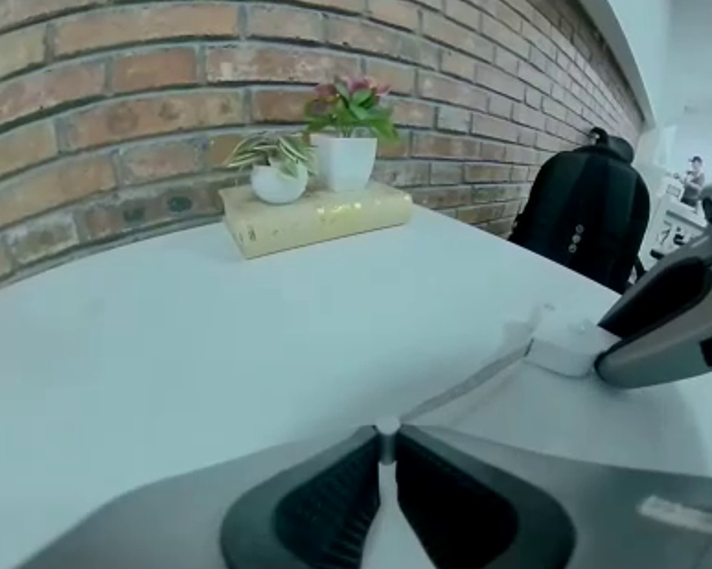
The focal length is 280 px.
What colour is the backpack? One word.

Black

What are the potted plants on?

The potted plants are on a thick book.

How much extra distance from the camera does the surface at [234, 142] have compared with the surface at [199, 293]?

120mm

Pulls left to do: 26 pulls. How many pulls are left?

There are 26 pulls left.

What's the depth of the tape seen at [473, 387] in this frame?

147mm

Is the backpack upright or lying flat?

Upright

